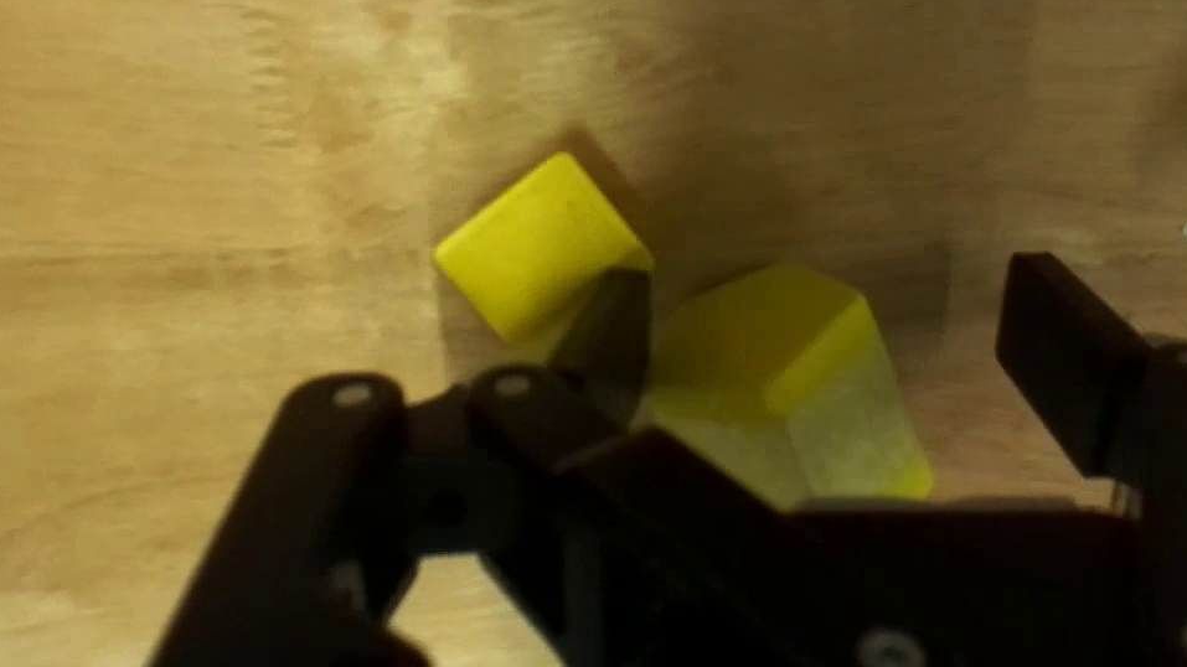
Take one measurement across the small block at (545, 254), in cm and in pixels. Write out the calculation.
Real size: about 3.0 cm
Edges: (476, 310), (612, 203)
Size in the image = sqrt((612 - 476)^2 + (310 - 203)^2) = 173 px
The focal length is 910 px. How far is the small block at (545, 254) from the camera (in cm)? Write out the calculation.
Depth = focal length * real size / size in the image = 910 * 3.0 / 173 = 15.8 cm
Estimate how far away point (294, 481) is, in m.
0.095
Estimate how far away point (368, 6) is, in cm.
15.5
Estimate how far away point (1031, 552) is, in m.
0.090
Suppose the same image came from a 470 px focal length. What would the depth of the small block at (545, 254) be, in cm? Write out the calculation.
Depth = focal length * real size / size in the image = 470 * 3.0 / 173 = 8.2 cm
